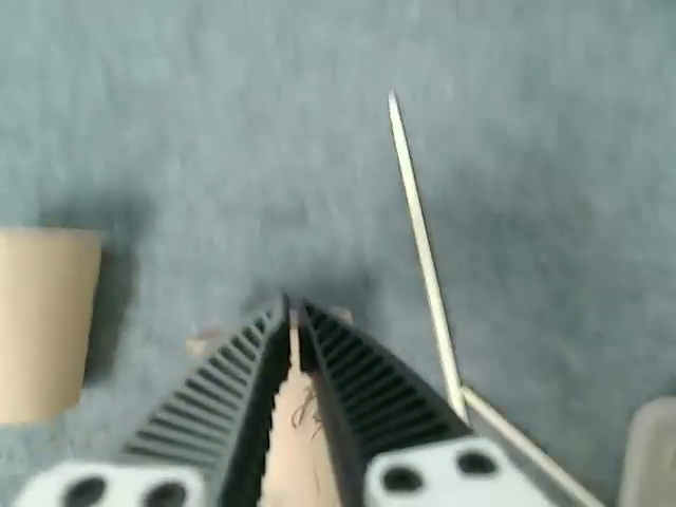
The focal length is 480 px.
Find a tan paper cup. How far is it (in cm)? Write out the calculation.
Position in the image: (48, 264)
Opposite edges: (50, 228), (50, 415)
Size in the image = 415 - 228 = 187 px
True size ≈ 9.0 cm
Depth = focal length · true size / size in the image = 480 · 9.0 / 187 = 23.1 cm
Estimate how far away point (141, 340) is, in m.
0.265
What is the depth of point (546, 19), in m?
0.275
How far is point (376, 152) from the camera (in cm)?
27.1
